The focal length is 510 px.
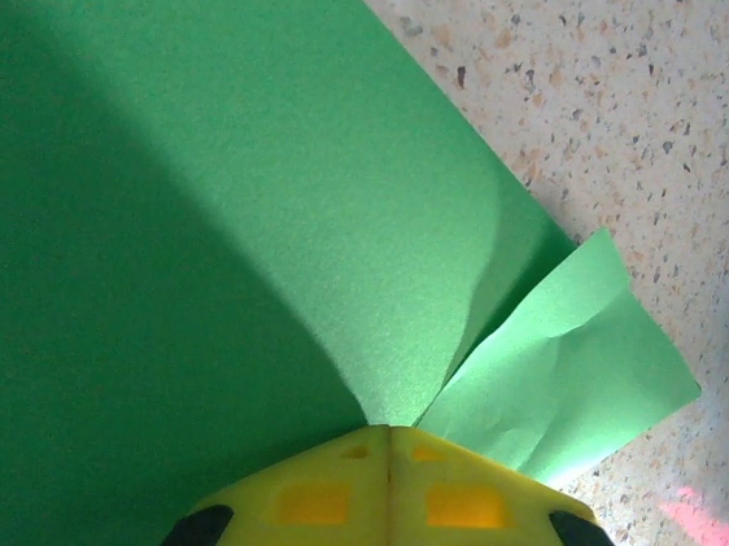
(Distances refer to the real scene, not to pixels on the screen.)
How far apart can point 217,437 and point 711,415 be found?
17.2cm

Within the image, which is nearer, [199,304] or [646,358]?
[199,304]

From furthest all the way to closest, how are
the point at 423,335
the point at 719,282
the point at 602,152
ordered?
1. the point at 719,282
2. the point at 602,152
3. the point at 423,335

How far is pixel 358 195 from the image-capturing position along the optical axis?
80 millimetres

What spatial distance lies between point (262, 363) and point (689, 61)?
0.423 ft

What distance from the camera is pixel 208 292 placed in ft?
0.233

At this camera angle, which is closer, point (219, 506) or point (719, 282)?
point (219, 506)

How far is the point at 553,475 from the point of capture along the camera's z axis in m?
0.117

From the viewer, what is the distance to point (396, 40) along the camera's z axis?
80 millimetres

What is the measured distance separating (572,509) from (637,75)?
0.099 meters

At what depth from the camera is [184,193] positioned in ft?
0.219

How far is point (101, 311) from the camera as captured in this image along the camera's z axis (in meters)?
0.065

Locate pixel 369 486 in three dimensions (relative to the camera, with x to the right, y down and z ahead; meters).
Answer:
(0.001, 0.030, 0.070)

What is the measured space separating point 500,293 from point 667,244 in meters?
0.068

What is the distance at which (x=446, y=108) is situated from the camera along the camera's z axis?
0.282 ft

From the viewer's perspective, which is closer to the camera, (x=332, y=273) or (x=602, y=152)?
(x=332, y=273)

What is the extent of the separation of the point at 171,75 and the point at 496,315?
70 mm

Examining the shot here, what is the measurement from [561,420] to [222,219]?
0.089 metres

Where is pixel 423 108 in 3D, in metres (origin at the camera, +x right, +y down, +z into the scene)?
(0.010, -0.027, 0.083)

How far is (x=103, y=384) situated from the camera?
67 millimetres

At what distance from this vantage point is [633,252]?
0.127 metres

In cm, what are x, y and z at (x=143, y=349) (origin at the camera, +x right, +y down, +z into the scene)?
(-3.0, 1.0, 6.8)

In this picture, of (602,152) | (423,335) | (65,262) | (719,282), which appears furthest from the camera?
(719,282)
